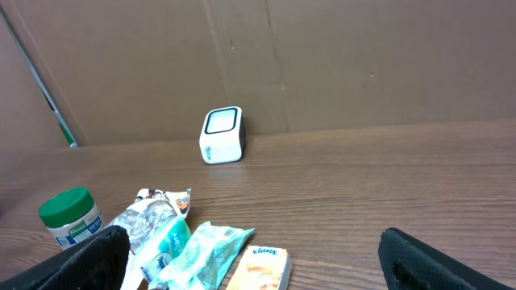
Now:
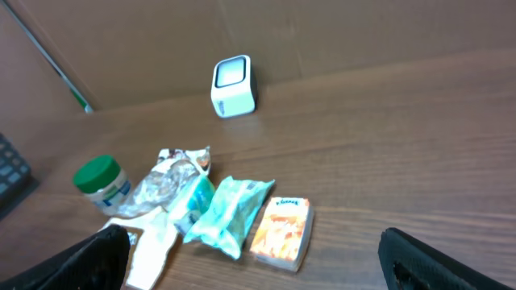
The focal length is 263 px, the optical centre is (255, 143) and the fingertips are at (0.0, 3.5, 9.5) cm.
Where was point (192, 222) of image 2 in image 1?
[160, 267]
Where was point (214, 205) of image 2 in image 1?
[187, 249]
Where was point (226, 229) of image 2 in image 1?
[196, 276]
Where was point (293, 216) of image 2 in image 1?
[270, 266]
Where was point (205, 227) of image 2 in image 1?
[174, 273]
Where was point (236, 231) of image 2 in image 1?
[207, 280]
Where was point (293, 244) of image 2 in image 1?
out of view
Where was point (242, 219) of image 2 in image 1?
[215, 267]
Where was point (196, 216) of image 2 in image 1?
[166, 260]
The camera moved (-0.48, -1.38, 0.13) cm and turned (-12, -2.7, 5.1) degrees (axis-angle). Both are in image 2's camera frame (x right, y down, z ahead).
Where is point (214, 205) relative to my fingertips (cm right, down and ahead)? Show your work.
In image 1: (187, 249)
Lens distortion: small, but the point shifts too little to triangulate reliably
Estimated depth ≈ 34.1 cm
Right of the camera = (x − centre x) × depth / focal length = (214 − 255) × 34.1 / 263 = -5.3 cm
Down from the camera = (y − centre y) × depth / focal length = (205 − 143) × 34.1 / 263 = 8.0 cm
From the fingertips = (right, down, depth) − fingertips = (-5.3, 8.0, 34.1) − (0.0, 3.5, 9.5) = (-5.3, 4.5, 24.6) cm
If I closed now, would that point be between the fingertips? no
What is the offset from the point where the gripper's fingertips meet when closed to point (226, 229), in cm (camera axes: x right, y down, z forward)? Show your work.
In image 1: (196, 276)
Lens distortion: small
With the camera's turn undone = (196, 276) rotated by (12, 2.7, -5.1) degrees = (222, 216)
Shift in y = 216 − 229 = -13 px
Pixels from centre = 216 − 143 = 73 px
Depth = (focal length × move down − pixels from centre × move ahead) / shift = (263 × (-1.38) − 73 × 0.13) / (-13) = (-362.94 − 9.49) / (-13) = -372.43 / (-13) = 28.6 cm
Right of the camera = (x − centre x) × depth / focal length = (226 − 255) × 28.6 / 263 = -3.2 cm
Down from the camera = (y − centre y) × depth / focal length = (229 − 143) × 28.6 / 263 = 9.4 cm
From the fingertips = (right, down, depth) − fingertips = (-3.2, 9.4, 28.6) − (0.0, 3.5, 9.5) = (-3.2, 5.9, 19.1) cm
If I closed now, would that point be between the fingertips? no
